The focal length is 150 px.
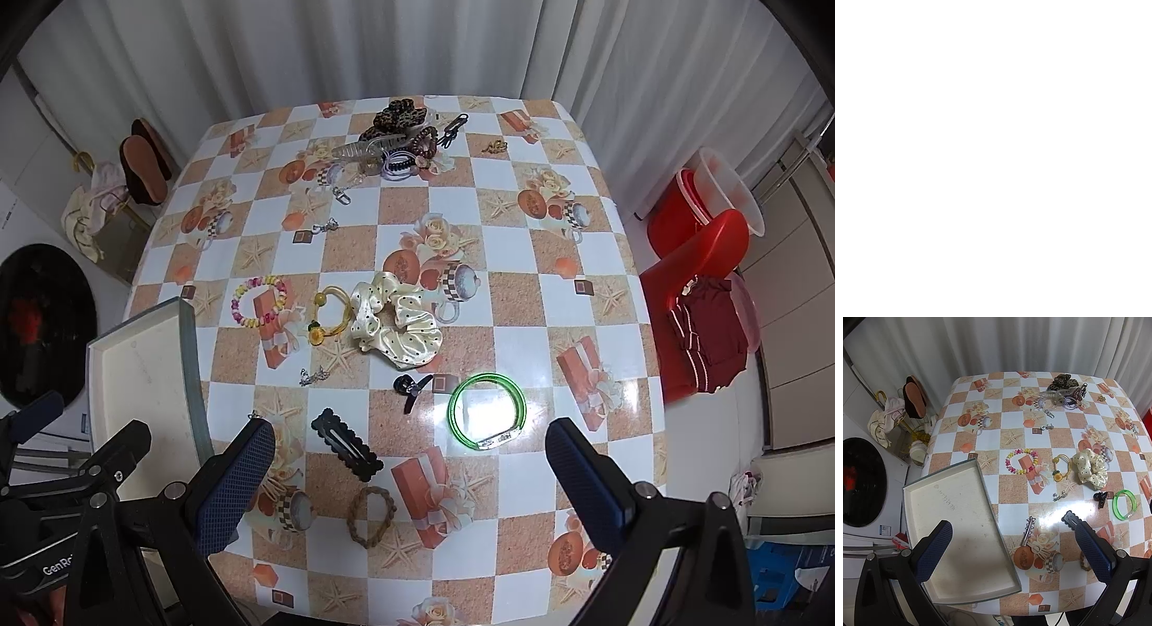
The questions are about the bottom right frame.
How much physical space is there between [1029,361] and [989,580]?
0.91 metres

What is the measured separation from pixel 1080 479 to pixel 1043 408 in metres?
0.24

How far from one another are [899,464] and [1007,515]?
1027mm

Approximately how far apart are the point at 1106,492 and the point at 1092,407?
29.3 cm

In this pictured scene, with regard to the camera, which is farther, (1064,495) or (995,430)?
(995,430)

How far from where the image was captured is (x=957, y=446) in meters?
0.38

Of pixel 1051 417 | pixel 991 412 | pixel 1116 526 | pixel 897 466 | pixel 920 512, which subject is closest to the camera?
pixel 1116 526

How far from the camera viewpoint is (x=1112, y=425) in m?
0.34

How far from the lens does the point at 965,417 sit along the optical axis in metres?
0.42

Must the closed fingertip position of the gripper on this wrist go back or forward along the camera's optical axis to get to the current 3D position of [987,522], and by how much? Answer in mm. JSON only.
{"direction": "forward", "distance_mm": 166}

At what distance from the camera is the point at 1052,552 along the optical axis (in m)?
0.25

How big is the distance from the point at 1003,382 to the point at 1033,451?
0.32 m

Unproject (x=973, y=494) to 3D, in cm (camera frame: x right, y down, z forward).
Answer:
(-5.4, 5.0, 32.1)

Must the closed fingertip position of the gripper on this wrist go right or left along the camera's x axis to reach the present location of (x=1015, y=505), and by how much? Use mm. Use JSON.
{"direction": "right", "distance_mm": 24}

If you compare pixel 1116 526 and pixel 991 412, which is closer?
pixel 1116 526

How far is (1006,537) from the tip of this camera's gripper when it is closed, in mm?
179

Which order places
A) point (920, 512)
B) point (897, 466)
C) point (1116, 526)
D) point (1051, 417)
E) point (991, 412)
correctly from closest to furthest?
point (1116, 526) → point (920, 512) → point (1051, 417) → point (991, 412) → point (897, 466)

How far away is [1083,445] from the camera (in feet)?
1.09

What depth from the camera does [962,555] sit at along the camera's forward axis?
0.27 meters

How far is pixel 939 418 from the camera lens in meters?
0.44

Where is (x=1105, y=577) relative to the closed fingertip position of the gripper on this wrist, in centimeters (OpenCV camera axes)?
(4.5, 1.7, -7.9)

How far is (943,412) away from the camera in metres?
0.45

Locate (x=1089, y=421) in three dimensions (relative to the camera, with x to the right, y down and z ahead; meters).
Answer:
(0.273, -0.156, 0.361)

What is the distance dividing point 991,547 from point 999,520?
2.33 inches

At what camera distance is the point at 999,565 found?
0.26 meters

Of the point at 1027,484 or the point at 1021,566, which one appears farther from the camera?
the point at 1027,484

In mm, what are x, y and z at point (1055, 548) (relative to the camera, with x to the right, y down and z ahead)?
(117, 157, 254)
